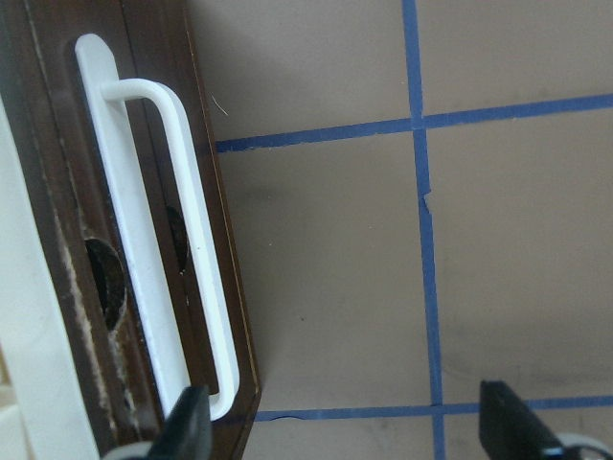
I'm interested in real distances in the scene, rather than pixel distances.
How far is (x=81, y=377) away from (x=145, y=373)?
3.8 cm

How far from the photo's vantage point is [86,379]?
16.7cm

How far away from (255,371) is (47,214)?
26.1 cm

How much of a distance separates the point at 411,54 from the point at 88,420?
11.95 inches

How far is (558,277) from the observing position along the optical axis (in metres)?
0.352

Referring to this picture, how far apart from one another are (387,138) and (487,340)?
0.613 ft

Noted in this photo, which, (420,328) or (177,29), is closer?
(177,29)

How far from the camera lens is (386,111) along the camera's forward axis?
339mm

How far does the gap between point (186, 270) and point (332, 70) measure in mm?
187

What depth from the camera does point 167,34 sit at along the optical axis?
287 millimetres

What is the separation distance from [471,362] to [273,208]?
211mm

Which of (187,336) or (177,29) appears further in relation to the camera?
(177,29)

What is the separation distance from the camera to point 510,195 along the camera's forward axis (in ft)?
1.125

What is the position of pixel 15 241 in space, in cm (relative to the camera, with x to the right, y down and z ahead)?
(-10.5, 0.5, 15.6)

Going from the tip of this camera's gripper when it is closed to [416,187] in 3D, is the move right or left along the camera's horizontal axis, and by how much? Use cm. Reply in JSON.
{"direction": "right", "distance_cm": 7.1}

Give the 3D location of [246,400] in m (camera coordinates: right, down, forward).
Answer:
(-0.052, 0.137, 0.350)

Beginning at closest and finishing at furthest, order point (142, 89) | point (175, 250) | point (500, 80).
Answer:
1. point (142, 89)
2. point (175, 250)
3. point (500, 80)

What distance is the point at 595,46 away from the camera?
0.317 metres

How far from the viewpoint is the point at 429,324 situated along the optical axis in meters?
0.370

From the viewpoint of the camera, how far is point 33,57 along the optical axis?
0.157 m

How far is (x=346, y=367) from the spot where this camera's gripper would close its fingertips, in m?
0.234

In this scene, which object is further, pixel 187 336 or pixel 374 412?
pixel 374 412

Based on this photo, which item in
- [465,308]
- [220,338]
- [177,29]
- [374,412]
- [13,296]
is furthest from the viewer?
[374,412]

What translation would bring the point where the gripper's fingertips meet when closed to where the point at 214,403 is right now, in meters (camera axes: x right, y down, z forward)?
(-0.060, 0.028, 0.061)

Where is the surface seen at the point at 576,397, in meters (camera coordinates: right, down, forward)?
(0.223, 0.143, 0.371)

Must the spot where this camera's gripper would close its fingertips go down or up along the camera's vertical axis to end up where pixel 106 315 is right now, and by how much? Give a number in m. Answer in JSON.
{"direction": "up", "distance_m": 0.022}

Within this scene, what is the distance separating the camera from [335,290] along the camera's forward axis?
1.219ft
